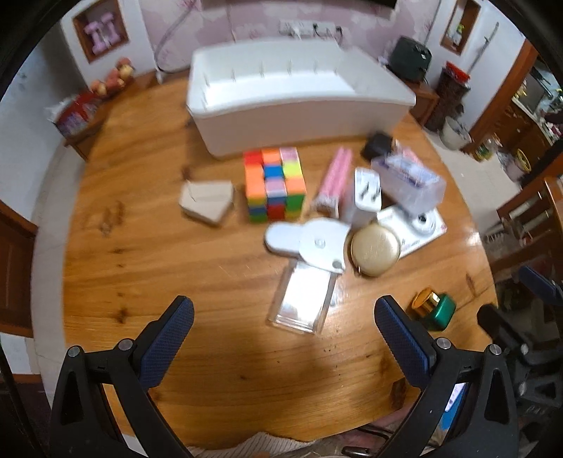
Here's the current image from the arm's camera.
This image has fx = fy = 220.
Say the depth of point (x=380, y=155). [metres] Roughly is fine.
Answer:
0.25 meters
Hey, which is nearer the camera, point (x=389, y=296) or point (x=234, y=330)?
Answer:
Point (x=389, y=296)
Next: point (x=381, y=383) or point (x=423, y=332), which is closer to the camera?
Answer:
Point (x=423, y=332)
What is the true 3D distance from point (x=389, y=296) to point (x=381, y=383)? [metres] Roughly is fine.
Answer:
0.15 meters
